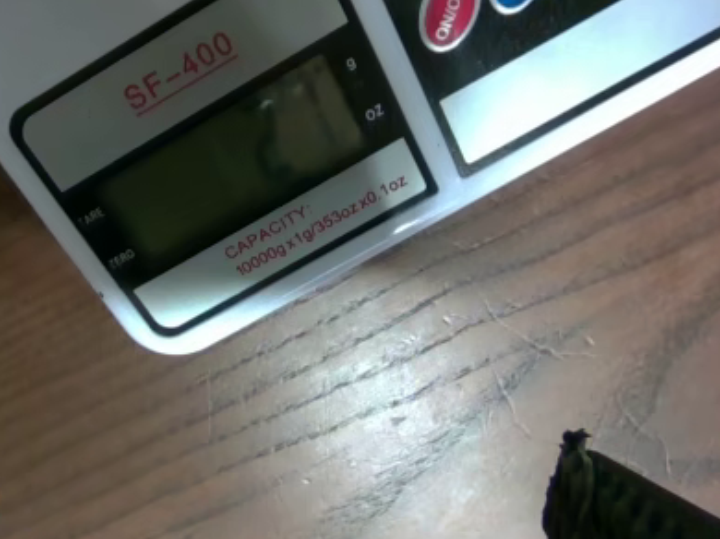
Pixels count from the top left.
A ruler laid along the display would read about 5.2 cm.
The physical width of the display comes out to 2.1 cm.
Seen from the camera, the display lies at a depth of 11.9 cm.
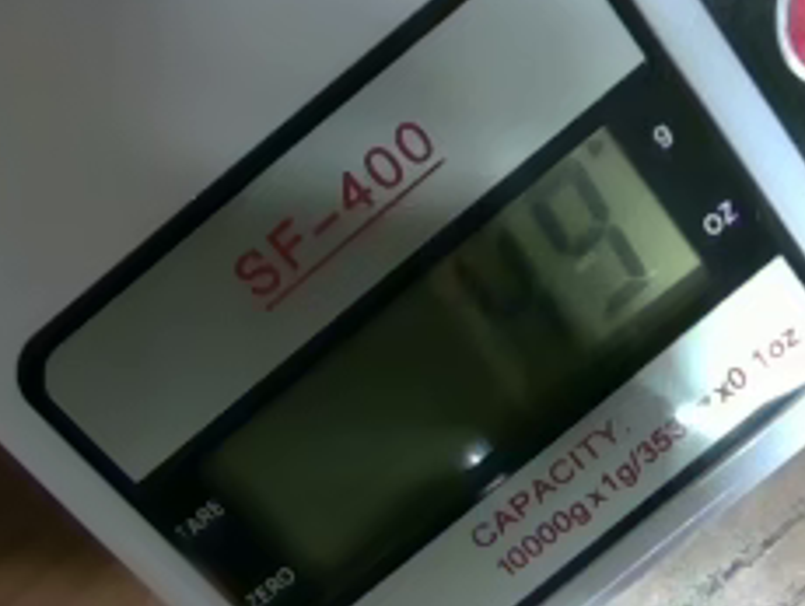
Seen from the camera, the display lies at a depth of 11.3 cm.
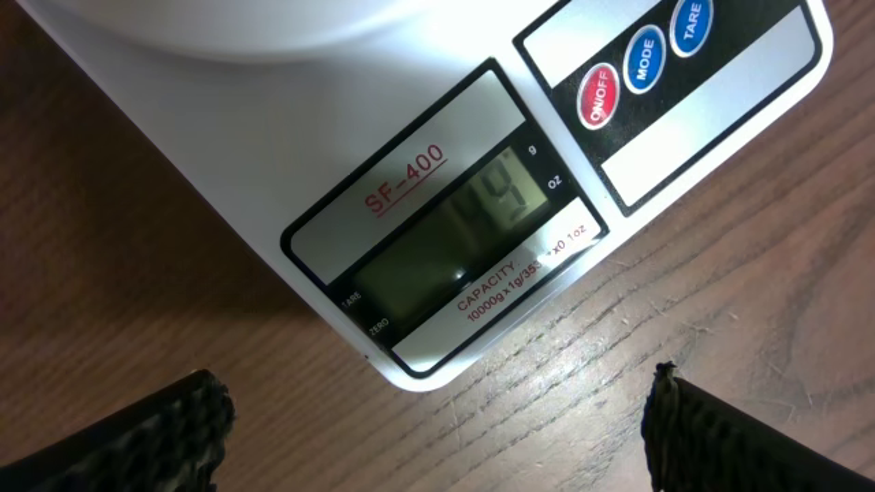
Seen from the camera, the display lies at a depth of 11.4 cm.
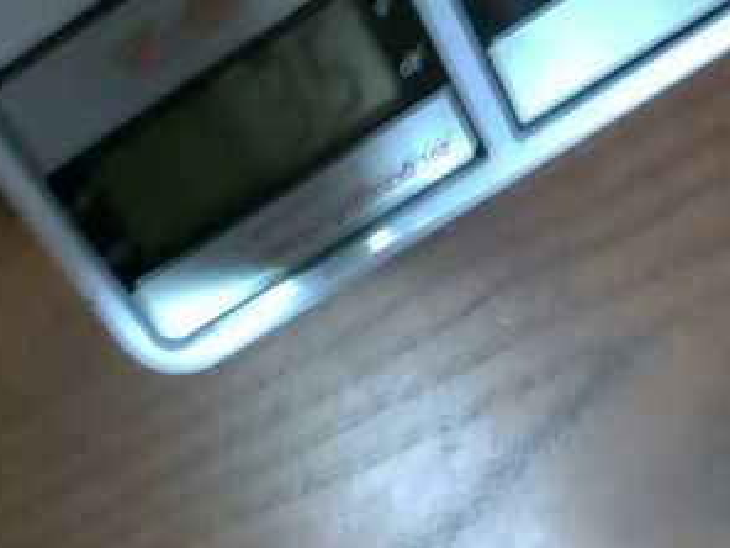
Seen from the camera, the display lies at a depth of 13.4 cm.
